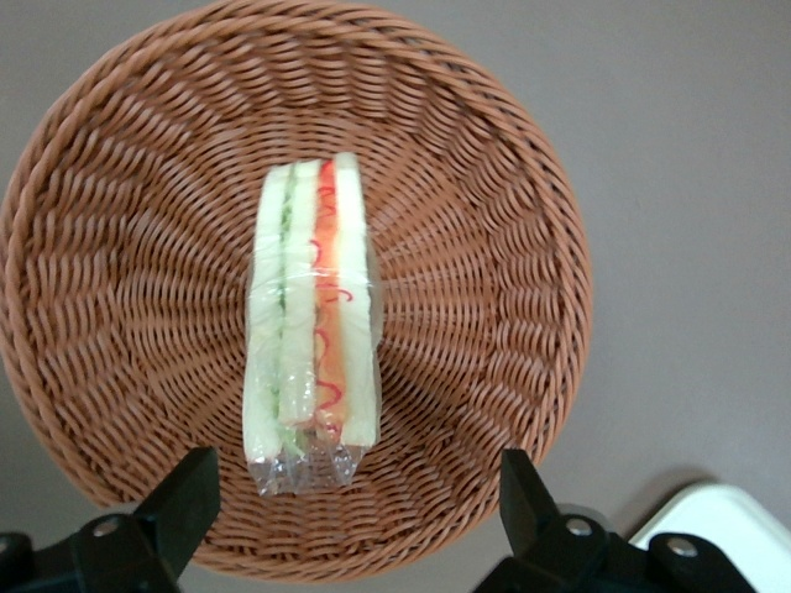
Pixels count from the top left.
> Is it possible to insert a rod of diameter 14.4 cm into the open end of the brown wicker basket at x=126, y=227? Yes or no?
Yes
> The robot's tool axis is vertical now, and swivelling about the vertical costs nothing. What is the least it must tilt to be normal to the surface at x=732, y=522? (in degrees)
1
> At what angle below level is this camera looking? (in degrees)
82
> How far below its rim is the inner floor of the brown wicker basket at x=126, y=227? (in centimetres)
4.5
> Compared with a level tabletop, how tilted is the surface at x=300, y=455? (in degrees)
14
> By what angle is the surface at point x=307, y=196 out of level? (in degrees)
44
